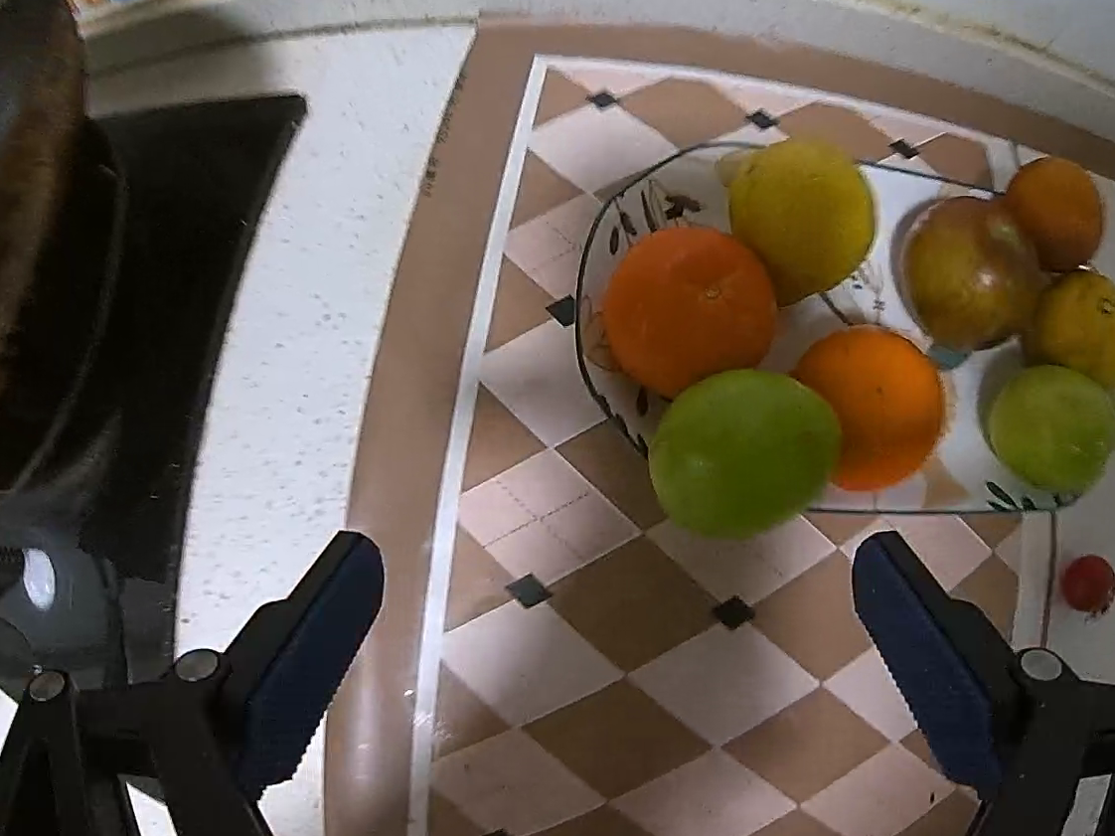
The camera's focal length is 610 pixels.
Input: Of the green fruit at x=745, y=447 and the black cooktop at x=121, y=483, which sits deeper in the scene?
Output: The black cooktop.
Input: what is distance between the black cooktop at x=121, y=483 and the green fruit at x=745, y=447
Output: 29.3 cm.
Input: Let me know whether the green fruit at x=745, y=447 exceeds 10 cm in width.
Output: No.
Input: Along the viewing direction, how far away is the small red tomato at x=1087, y=578?
Output: 20.9 cm.
